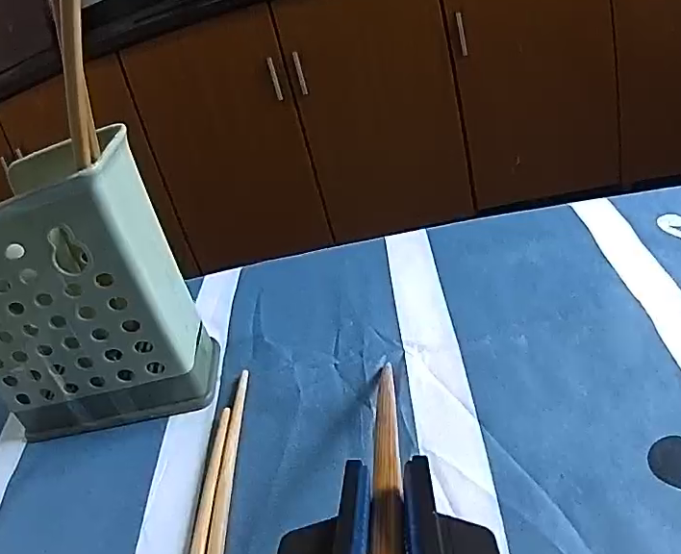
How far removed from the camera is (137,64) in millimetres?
1330

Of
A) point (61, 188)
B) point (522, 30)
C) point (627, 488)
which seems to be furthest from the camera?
point (522, 30)

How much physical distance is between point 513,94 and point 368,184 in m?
0.435

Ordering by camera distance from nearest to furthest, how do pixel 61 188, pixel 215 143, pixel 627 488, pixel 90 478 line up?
pixel 627 488 < pixel 61 188 < pixel 90 478 < pixel 215 143

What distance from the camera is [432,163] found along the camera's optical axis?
4.911ft

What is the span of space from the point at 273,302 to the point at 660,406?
24.1 cm

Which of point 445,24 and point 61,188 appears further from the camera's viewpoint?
point 445,24

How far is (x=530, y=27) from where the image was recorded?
1295mm

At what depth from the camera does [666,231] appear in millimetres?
350

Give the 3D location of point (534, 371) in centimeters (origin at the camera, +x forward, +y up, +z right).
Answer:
(27.8, -4.6, 9.5)

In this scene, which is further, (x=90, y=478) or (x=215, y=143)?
(x=215, y=143)

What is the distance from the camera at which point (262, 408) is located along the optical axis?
0.304 m

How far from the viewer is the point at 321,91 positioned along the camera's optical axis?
4.559 feet

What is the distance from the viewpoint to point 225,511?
0.812ft

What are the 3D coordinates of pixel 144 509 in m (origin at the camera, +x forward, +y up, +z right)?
(0.263, -0.110, -0.097)

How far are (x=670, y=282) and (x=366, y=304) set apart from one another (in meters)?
0.183

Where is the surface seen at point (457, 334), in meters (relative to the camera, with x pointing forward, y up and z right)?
(0.317, -0.031, 0.063)

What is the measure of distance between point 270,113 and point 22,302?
1.217 metres

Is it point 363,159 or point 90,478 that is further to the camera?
point 363,159

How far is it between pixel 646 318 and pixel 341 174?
126.5 cm

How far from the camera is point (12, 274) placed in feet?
0.851

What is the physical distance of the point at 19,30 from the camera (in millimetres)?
1703

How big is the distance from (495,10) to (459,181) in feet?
1.519
